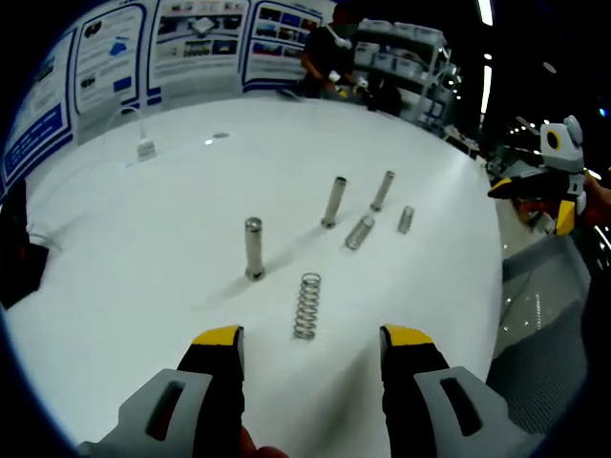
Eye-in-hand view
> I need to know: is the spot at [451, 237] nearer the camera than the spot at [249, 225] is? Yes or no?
no
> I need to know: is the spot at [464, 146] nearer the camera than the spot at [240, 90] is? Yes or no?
no
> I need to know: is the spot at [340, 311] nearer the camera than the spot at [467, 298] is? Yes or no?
yes
